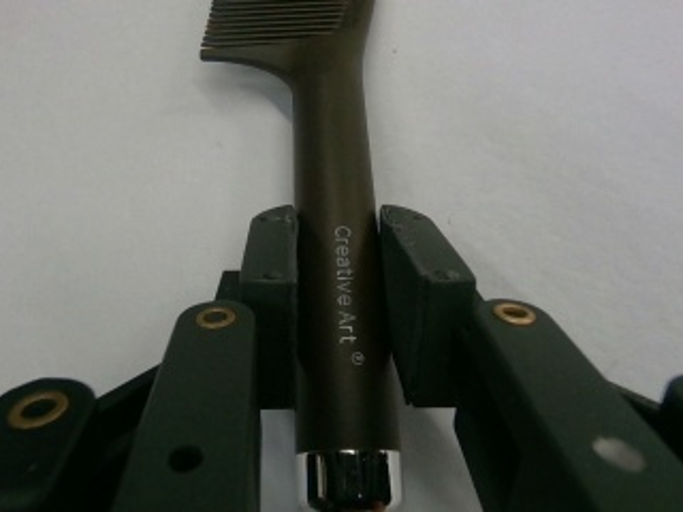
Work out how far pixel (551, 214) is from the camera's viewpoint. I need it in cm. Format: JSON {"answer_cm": 11.6}
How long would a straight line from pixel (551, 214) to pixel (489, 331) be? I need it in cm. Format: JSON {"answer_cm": 6.1}
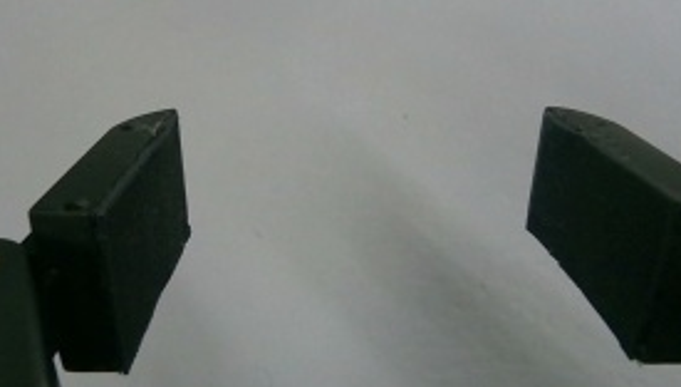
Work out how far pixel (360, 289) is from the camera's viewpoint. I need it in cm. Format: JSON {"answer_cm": 15.0}
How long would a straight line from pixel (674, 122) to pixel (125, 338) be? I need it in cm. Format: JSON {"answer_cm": 15.4}
